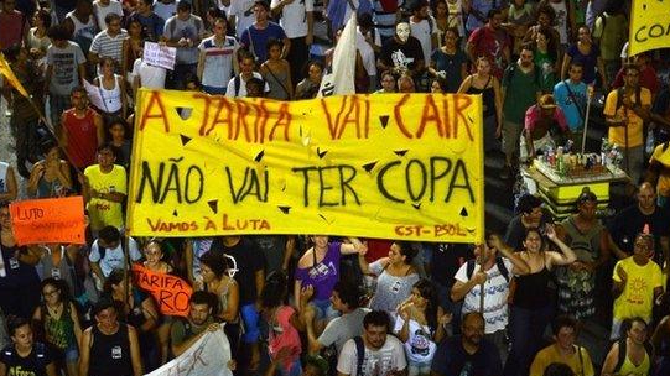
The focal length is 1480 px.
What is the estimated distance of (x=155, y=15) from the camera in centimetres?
1698

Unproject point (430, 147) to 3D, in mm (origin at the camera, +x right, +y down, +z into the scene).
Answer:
(651, -275, 10079)

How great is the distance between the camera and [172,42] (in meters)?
16.4

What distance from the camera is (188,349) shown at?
10.5 m

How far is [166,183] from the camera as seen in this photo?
9994 millimetres

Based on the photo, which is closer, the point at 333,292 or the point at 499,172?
the point at 333,292

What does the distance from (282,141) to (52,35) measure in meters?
6.26

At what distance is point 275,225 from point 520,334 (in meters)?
2.61

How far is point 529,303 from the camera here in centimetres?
1155

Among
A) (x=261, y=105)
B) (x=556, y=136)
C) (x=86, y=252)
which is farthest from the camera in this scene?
(x=556, y=136)

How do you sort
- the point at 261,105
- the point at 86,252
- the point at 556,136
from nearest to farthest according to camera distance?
the point at 261,105 < the point at 86,252 < the point at 556,136

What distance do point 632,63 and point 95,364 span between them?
733cm

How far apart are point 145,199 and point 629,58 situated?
7369mm

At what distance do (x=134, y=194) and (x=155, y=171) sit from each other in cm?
21

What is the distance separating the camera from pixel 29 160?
15.8 m

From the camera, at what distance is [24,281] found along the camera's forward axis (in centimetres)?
1198

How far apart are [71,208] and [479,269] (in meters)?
3.19

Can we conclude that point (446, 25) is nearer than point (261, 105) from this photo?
No

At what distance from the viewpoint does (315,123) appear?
33.2 ft

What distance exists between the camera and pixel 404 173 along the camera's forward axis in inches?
397

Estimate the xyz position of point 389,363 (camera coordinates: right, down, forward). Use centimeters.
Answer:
(39, 126, 1060)

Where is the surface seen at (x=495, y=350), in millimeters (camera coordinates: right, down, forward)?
(1171, 1185, 10727)

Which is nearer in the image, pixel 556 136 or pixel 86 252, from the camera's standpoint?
pixel 86 252
